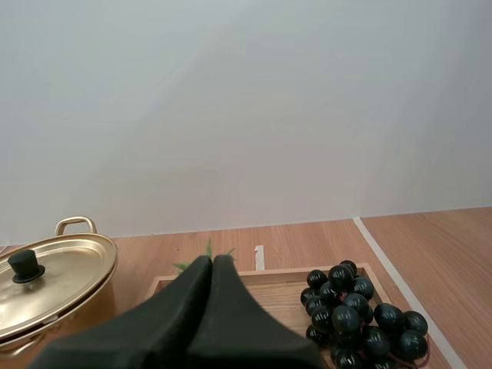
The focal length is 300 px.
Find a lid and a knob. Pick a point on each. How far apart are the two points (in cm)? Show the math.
Lid: at (48, 274), depth ≈ 30.7 cm
Knob: at (23, 261), depth ≈ 29.4 cm
Offset in the image plane ≈ 2.4 cm
Depth offset = 30.7 − 29.4 = 1.3 cm
Total distance = √(offset in the image plane² + depth offset²) = √(2.4² + 1.3²) = 2.7 cm
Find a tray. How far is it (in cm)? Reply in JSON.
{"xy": [275, 290], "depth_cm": 35.0}
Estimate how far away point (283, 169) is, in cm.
47.4
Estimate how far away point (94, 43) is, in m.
0.40
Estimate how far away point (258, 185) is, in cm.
48.5
